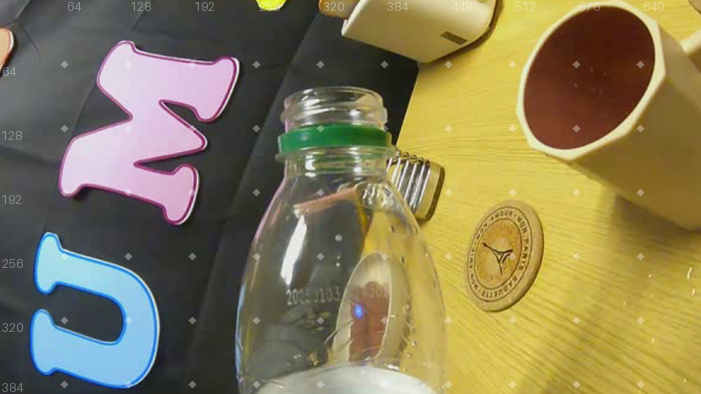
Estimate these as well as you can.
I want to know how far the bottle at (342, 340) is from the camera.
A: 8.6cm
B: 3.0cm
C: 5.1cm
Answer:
A
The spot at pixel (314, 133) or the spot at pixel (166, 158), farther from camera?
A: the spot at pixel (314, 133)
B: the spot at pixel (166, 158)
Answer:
B
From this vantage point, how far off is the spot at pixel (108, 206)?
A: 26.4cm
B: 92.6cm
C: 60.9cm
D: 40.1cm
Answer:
C
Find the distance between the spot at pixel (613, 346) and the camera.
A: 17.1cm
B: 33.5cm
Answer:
A
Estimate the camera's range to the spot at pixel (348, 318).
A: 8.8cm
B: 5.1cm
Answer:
A
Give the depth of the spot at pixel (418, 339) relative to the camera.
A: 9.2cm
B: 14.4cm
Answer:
A
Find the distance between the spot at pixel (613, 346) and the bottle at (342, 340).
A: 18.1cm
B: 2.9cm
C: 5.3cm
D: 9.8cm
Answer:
A
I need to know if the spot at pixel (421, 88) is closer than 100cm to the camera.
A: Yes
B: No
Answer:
A
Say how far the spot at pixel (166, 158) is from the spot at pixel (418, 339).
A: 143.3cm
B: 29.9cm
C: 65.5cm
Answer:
C
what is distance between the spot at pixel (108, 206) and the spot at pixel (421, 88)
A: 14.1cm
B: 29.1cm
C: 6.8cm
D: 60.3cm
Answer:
D
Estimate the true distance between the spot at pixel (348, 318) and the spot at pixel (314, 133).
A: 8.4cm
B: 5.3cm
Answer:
B
